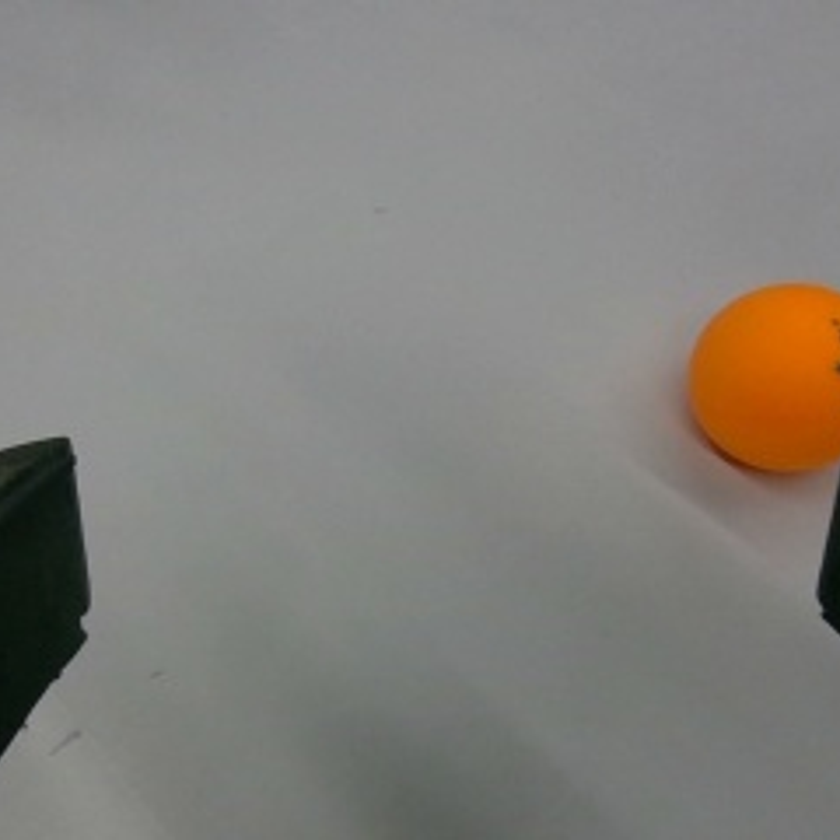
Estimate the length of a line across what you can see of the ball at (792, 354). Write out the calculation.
Real size ≈ 3.9 cm
Endpoints: (792, 285), (792, 474)
Apparent size = 474 - 285 = 189 px
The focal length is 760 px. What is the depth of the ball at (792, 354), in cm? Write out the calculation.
Distance = focal length × real size / apparent size = 760 × 3.9 / 189 = 15.7 cm
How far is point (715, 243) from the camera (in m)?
0.21
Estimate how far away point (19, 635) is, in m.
0.07
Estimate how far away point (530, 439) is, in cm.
17.6
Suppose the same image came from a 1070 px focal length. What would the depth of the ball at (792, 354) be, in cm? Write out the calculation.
Distance = focal length × real size / apparent size = 1070 × 3.9 / 189 = 22.1 cm
